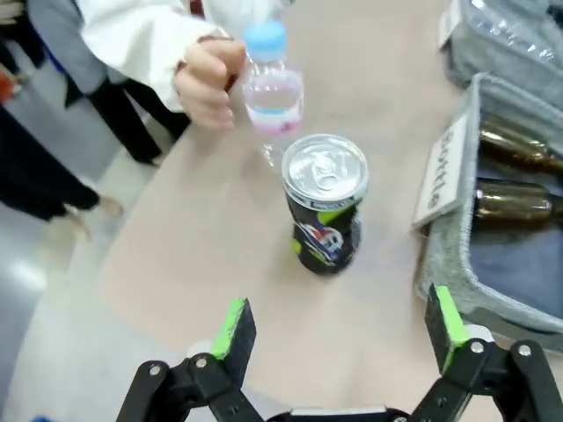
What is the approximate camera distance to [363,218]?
0.32 m

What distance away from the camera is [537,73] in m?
0.31

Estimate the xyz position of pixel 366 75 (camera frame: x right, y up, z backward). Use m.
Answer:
(0.121, 0.201, -0.415)

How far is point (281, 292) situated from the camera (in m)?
0.29

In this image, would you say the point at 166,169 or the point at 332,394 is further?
the point at 166,169

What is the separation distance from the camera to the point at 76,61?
831 millimetres

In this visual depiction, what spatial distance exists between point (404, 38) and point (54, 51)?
1052 millimetres

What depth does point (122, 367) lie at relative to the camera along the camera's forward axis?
3.593 feet

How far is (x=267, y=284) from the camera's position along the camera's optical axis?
0.30 meters

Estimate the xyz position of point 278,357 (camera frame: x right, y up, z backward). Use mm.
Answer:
(-3, -127, -268)

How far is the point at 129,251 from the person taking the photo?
0.32 metres

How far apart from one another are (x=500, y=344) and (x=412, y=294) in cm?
11.4

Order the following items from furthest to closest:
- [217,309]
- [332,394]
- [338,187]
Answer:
[217,309] → [332,394] → [338,187]

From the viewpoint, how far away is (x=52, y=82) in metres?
1.15

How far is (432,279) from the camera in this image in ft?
0.82

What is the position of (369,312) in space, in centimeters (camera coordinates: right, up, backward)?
(8.1, -9.0, -27.9)

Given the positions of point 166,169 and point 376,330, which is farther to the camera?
point 166,169

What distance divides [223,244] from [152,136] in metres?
1.45

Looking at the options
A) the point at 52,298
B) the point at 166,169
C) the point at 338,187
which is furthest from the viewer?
the point at 52,298

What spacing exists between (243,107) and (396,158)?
205 mm

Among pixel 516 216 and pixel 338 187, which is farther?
pixel 516 216

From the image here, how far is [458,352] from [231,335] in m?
0.08

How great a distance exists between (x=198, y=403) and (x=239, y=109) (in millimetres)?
367
